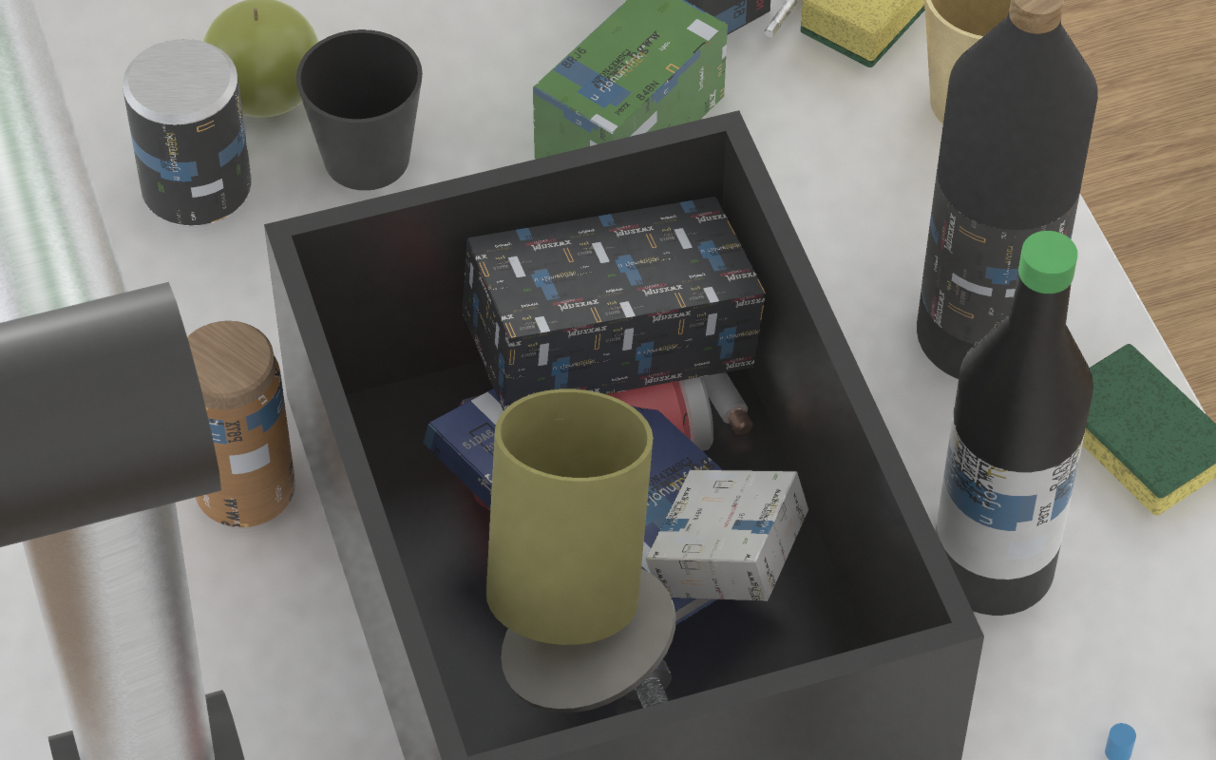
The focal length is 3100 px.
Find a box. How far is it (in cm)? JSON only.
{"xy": [632, 77], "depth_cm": 205.2}
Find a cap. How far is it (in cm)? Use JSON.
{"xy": [1120, 742], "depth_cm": 180.8}
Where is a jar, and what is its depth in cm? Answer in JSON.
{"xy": [244, 423], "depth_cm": 183.2}
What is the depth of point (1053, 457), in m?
1.759
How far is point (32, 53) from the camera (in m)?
1.365
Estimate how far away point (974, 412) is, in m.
1.747
